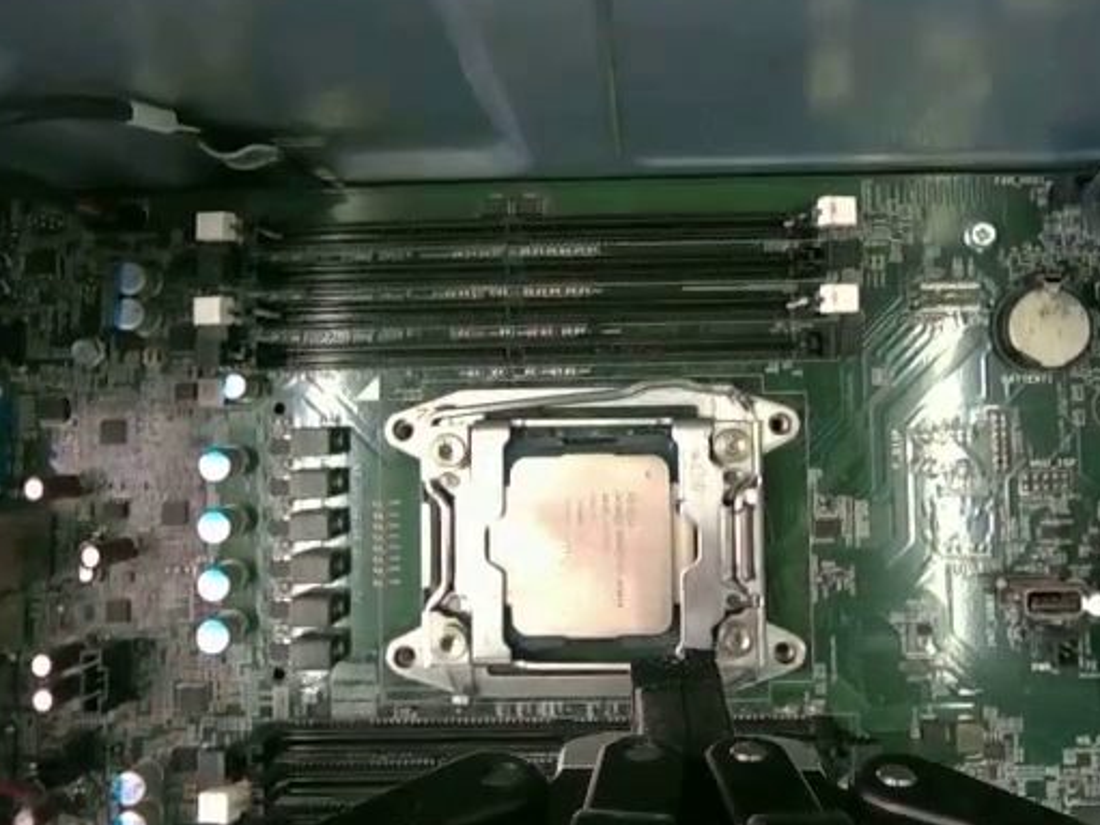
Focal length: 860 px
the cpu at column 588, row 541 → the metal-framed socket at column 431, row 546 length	0.039 meters
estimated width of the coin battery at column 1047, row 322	0.023 meters
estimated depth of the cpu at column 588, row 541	0.204 meters
